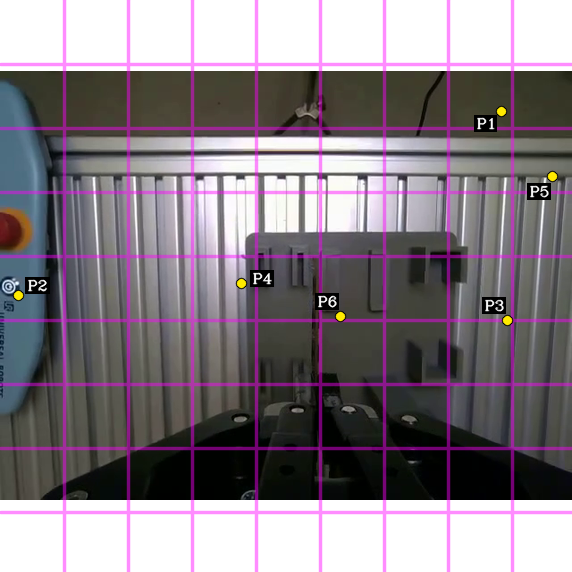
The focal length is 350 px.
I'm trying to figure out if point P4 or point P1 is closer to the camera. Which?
Point P4, it seems.
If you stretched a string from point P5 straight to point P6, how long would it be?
My estimate is 250 millimetres.
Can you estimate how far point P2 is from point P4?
Around 197 millimetres, point to point.
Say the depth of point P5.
It's roughly 344 millimetres from the lens.
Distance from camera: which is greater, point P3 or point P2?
Point P3 lies farther out.
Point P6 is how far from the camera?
347 millimetres or so.
